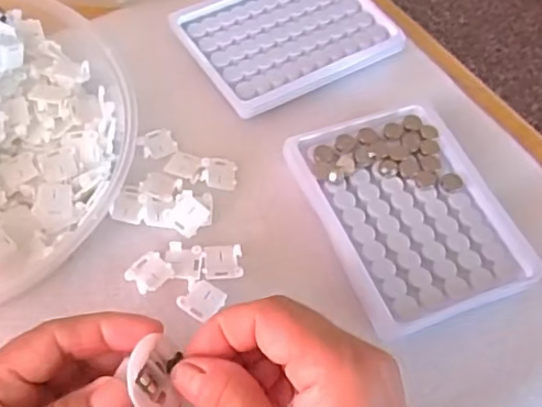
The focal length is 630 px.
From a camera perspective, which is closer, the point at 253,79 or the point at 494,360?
the point at 494,360

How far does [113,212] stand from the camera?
13.60 inches

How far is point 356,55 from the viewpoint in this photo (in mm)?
423

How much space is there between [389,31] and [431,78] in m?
0.044

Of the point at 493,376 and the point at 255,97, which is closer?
the point at 493,376

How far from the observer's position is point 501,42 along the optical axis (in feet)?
5.098

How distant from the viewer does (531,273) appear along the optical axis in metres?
0.340

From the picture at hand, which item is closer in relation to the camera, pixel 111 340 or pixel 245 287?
pixel 111 340

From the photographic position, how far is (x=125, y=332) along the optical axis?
245mm

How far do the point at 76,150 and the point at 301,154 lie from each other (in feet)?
0.420

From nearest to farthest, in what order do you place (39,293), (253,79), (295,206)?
1. (39,293)
2. (295,206)
3. (253,79)

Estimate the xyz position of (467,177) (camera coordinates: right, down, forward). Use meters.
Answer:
(0.112, -0.014, 0.370)

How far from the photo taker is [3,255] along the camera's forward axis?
0.972 ft

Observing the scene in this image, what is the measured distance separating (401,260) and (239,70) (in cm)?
16.2

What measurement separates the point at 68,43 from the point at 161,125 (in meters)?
0.076

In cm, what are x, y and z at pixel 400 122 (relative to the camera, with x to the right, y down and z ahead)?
(7.7, -4.8, 38.4)

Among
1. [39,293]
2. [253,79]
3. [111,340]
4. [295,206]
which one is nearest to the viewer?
[111,340]

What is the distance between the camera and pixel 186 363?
0.783 feet

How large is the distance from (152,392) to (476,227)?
205 millimetres

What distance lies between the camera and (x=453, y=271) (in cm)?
33.8

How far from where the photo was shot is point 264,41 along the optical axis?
1.394 feet

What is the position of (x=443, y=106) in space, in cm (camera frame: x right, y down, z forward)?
(10.6, -6.0, 40.2)

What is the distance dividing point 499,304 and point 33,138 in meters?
0.269
